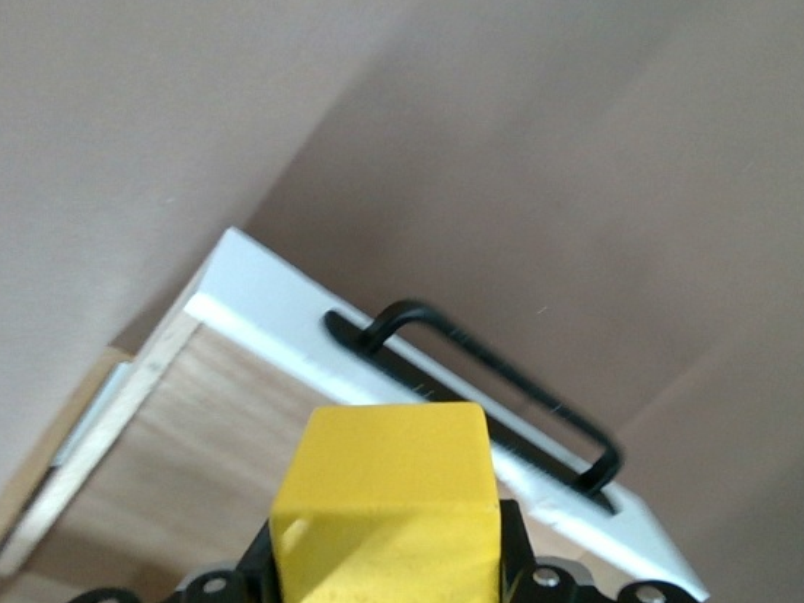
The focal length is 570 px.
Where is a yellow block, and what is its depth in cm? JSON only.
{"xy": [386, 517], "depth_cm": 11.9}
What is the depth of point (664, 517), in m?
0.565
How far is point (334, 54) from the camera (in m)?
0.332
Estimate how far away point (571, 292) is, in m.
0.430
